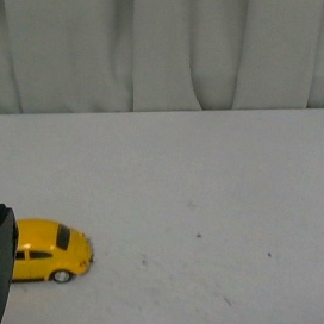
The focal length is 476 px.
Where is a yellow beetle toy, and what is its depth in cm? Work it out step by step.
Location: (51, 250)
Opposite edges: (52, 220), (52, 279)
Span in the image = 279 - 220 = 59 px
True span ≈ 4.5 cm
Distance from the camera = focal length × true span / span in the image = 476 × 4.5 / 59 = 36.3 cm
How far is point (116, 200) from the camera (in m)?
0.49
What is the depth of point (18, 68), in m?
0.52
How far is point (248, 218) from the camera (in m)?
0.47
